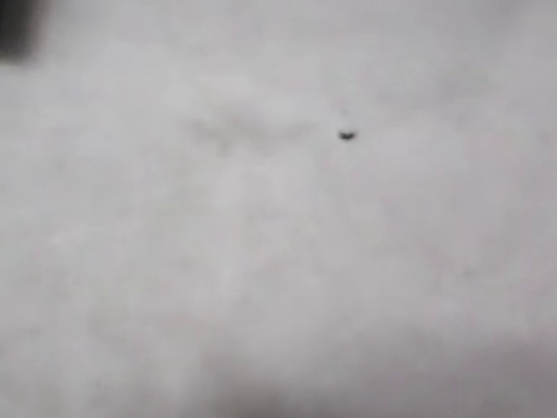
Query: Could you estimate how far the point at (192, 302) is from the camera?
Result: 12.6 cm
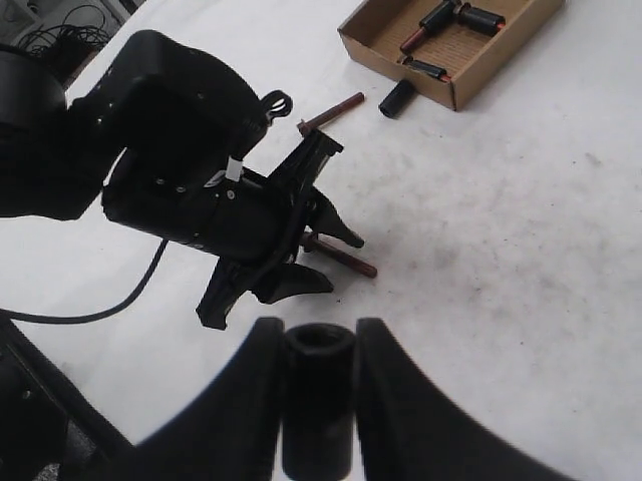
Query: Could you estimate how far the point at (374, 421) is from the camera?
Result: 9.2 cm
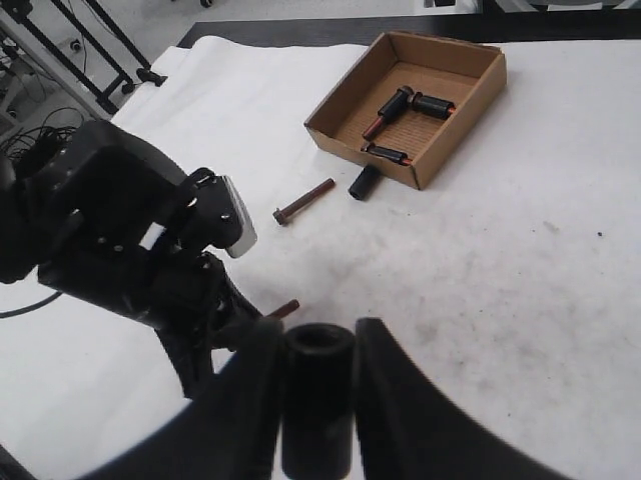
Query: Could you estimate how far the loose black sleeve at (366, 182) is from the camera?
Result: 49.3 cm
